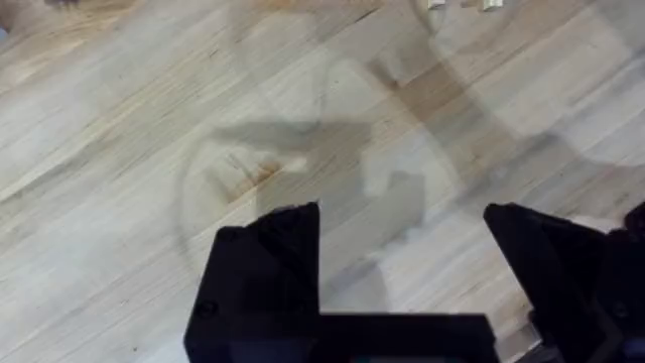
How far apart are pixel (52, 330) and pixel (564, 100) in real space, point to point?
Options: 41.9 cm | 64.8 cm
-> 64.8 cm
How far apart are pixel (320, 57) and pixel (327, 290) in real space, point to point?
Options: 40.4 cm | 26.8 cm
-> 26.8 cm
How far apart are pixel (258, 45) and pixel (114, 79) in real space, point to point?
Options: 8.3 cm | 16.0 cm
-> 16.0 cm
